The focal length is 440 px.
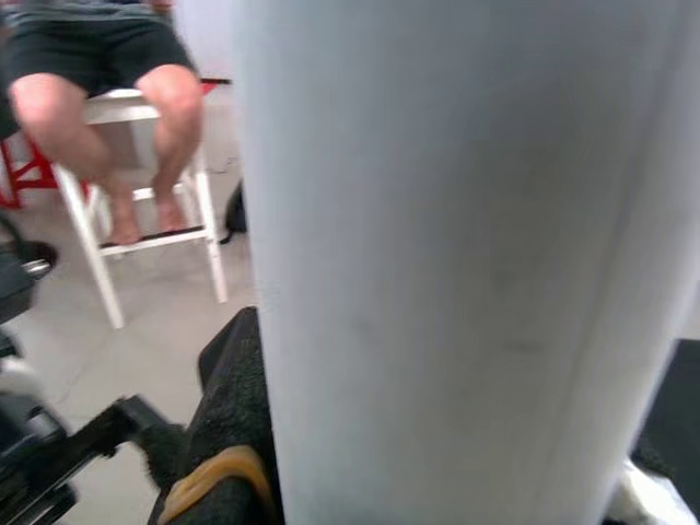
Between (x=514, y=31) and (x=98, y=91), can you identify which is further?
(x=98, y=91)

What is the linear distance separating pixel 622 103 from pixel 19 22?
1.21 metres

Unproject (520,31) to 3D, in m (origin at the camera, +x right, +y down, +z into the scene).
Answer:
(0.015, -0.020, 0.038)

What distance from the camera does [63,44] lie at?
0.94 meters

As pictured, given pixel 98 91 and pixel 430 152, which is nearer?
pixel 430 152

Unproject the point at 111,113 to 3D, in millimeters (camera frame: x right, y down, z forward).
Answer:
(-561, -342, 1032)

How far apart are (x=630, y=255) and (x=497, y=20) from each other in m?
0.03

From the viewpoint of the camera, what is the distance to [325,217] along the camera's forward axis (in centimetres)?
4.9

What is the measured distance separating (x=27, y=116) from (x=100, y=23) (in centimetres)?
25.9

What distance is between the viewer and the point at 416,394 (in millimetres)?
54

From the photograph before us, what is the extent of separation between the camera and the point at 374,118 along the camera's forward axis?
4.3 centimetres

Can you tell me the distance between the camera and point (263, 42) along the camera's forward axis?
0.04 m

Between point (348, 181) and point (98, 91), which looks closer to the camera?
point (348, 181)

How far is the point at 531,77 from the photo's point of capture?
0.130ft

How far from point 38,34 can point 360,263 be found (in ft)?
3.87

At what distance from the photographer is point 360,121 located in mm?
44

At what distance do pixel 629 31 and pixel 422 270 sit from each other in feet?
0.09

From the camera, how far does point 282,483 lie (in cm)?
6.4

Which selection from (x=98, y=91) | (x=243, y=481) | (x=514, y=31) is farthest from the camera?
(x=98, y=91)

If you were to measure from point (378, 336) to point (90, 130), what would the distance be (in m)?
1.18

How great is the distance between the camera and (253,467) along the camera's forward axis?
0.06 m

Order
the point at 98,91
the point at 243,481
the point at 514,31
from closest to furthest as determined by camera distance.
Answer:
the point at 514,31 → the point at 243,481 → the point at 98,91

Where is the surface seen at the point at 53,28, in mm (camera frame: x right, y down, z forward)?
(-623, -484, 926)
